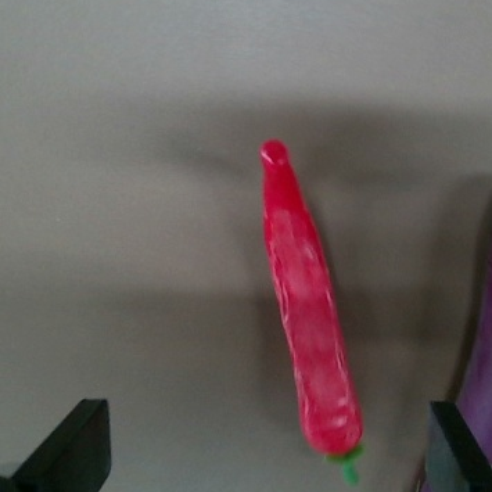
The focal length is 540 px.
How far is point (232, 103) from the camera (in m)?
0.229
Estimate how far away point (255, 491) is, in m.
0.290
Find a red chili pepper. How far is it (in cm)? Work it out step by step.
Position in the image: (324, 391)
Edge pixels: (276, 142), (339, 461)
Span in pixels = sqrt((339 - 276)**2 + (461 - 142)**2) = 325 px
True span ~ 15.4 cm
Depth = focal length * true span / span in pixels = 540 * 15.4 / 325 = 25.6 cm
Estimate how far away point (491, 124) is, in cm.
23.3
